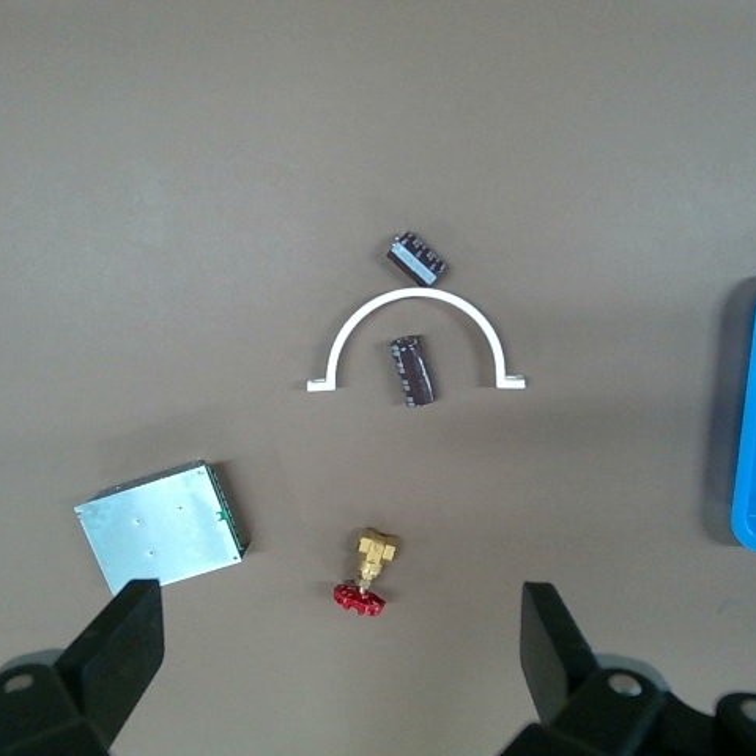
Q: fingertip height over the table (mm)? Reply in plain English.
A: The tool tip's height over the table is 420 mm.
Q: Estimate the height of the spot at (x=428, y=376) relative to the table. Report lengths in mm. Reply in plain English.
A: Measured up from the table, the spot at (x=428, y=376) is at 15 mm.
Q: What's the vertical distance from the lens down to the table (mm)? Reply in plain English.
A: The camera is 572 mm above the table.
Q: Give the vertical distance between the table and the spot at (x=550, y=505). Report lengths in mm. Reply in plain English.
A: Measured up from the table, the spot at (x=550, y=505) is at 0 mm.
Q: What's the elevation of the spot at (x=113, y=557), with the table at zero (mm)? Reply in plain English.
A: Measured up from the table, the spot at (x=113, y=557) is at 36 mm.
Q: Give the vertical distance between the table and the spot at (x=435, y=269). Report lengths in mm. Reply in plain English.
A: The spot at (x=435, y=269) is 29 mm above the table.
